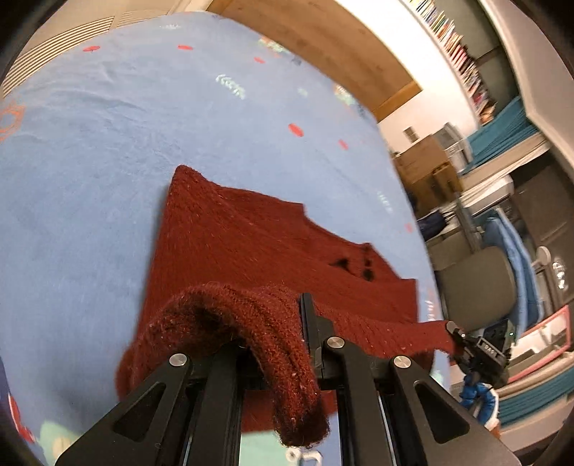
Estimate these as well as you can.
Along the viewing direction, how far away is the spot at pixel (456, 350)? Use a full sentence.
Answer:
The spot at pixel (456, 350) appears at a camera distance of 12.0 inches.
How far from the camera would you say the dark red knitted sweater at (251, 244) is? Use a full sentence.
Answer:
In this image, the depth of the dark red knitted sweater at (251, 244) is roughly 9.8 inches.
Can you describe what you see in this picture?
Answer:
A dark red knitted garment lies on a blue patterned bedspread, with one part held up near your black gripper, another robotic gripper at its right end, and a cluttered room in the background.
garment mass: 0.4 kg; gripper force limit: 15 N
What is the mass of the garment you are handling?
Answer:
The garment's mass is 0.4 kg.
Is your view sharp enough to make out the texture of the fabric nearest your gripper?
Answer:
Yes, the fabric nearest the gripper is clear enough that its knitted texture shows.
